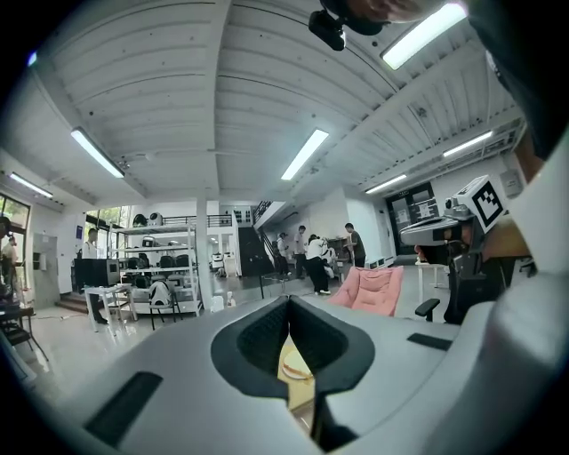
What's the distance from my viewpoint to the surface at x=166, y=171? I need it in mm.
2102
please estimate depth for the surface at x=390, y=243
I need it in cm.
425.3
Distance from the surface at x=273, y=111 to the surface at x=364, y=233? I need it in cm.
386.2
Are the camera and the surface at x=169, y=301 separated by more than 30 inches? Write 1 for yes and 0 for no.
1
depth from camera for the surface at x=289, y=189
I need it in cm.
399.1
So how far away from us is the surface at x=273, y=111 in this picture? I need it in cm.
143.3
